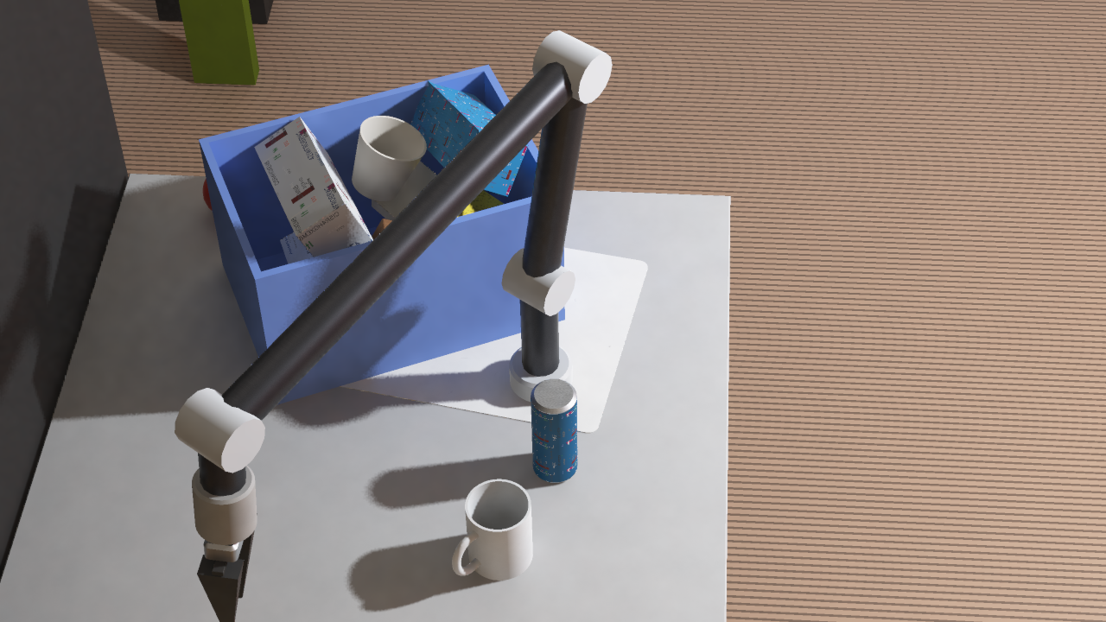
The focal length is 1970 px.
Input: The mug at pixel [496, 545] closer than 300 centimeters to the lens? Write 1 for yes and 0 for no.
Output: 1
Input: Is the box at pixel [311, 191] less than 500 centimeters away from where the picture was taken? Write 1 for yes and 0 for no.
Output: 1
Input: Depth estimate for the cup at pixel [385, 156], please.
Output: ~237 centimeters
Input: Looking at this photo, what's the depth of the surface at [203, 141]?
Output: ~242 centimeters
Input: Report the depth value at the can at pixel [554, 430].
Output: ~225 centimeters
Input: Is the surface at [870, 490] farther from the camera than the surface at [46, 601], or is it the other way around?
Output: the surface at [870, 490]
